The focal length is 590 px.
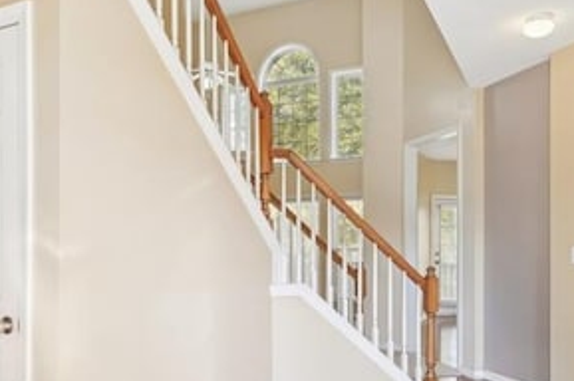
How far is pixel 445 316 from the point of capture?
9.15m

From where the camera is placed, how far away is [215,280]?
2.82 meters

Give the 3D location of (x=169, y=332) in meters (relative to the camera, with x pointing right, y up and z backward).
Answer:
(-0.51, -0.62, -2.47)

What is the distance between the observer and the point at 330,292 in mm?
3626

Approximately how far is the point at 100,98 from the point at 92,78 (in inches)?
3.0

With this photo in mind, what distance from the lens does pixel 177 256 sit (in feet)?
8.38

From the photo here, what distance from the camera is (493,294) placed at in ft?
16.3

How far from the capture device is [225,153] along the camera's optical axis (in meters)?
2.94

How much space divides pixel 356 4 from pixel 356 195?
249cm

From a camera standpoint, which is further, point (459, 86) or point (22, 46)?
point (459, 86)

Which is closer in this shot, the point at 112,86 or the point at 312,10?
the point at 112,86

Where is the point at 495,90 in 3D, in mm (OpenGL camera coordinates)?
(1747, 822, -5025)

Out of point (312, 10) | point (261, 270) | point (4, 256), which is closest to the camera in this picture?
point (4, 256)

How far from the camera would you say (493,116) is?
16.5ft

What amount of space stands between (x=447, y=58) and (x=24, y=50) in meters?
4.32

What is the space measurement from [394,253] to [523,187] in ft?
5.11

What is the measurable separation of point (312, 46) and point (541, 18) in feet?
15.0

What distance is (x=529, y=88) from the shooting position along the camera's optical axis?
4.63m

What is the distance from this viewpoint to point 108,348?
2113 millimetres

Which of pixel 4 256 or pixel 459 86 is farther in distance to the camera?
pixel 459 86

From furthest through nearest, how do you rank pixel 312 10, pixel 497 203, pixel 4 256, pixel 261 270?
pixel 312 10, pixel 497 203, pixel 261 270, pixel 4 256

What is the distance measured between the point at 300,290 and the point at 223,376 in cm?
75

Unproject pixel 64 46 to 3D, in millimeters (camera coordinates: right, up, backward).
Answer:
(-744, 473, -1998)
